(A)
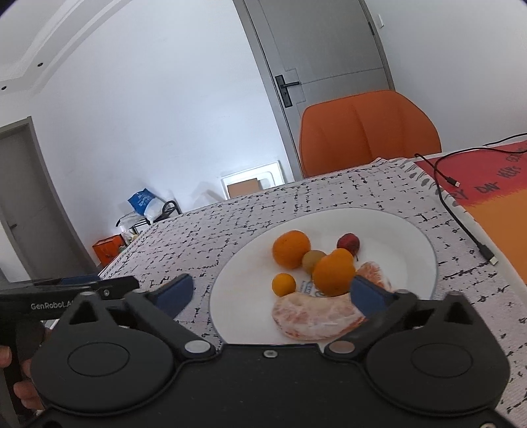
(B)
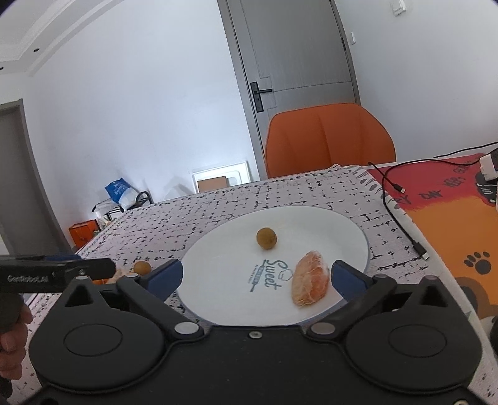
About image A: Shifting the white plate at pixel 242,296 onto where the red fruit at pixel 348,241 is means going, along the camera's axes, 10.7 centimetres right, 5.3 centimetres up and 1.2 centimetres forward.
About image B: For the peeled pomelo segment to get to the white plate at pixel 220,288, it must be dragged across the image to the left.
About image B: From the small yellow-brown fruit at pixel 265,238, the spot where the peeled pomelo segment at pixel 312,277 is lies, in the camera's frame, 4.0 centimetres right, 2.6 centimetres down and 8.5 centimetres back.
